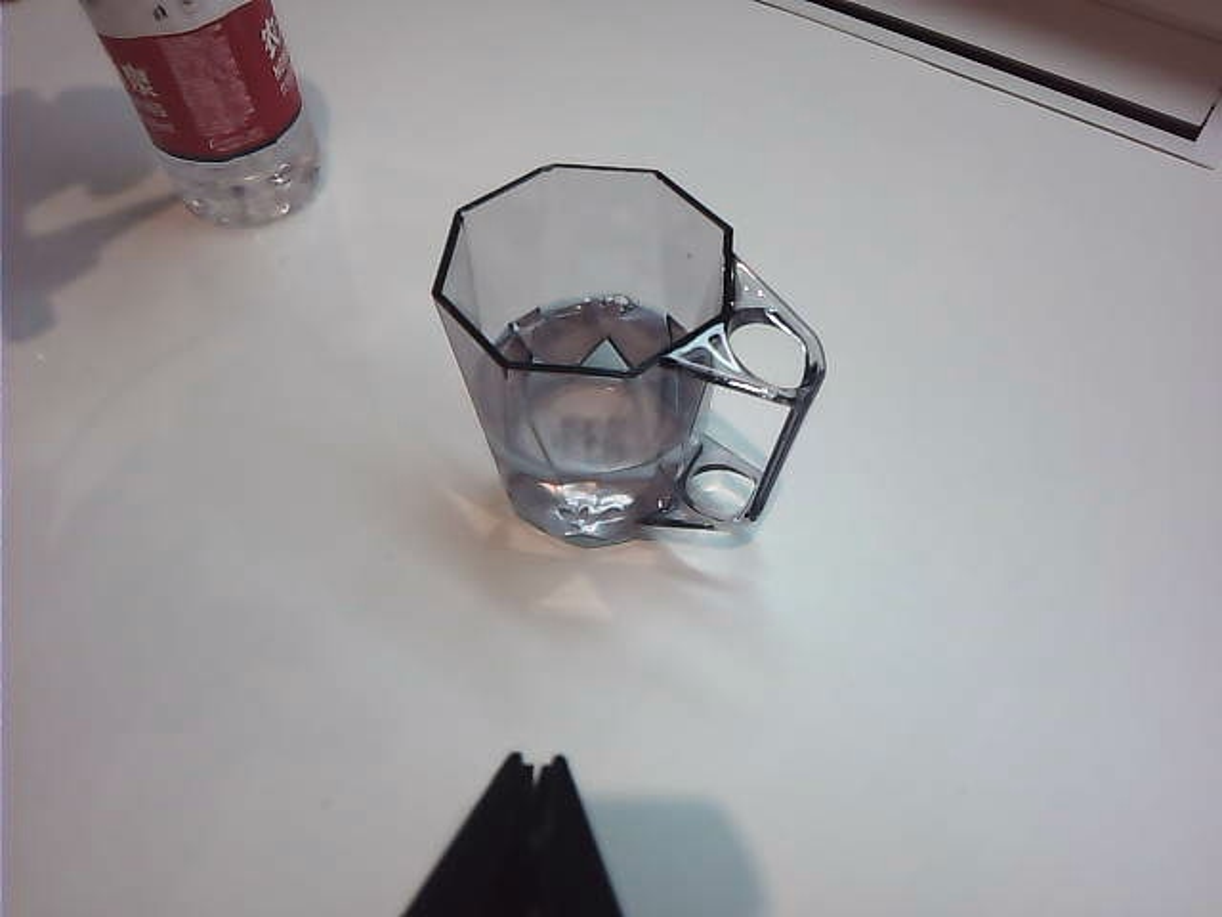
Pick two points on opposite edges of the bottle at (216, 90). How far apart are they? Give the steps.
True size ≈ 6.2 cm
Edge pixels: (144, 127), (289, 54)
Size in pixels = √((289 - 144)² + (127 - 54)²) = 162 px
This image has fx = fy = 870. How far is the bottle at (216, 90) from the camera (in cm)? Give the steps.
Distance from the camera = focal length · true size / size in pixels = 870 · 6.2 / 162 = 33.3 cm
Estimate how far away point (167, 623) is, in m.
0.277
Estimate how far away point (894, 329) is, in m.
0.348
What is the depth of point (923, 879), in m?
0.237
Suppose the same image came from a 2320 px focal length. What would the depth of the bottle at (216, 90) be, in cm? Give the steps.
Distance from the camera = focal length · true size / size in pixels = 2320 · 6.2 / 162 = 88.8 cm
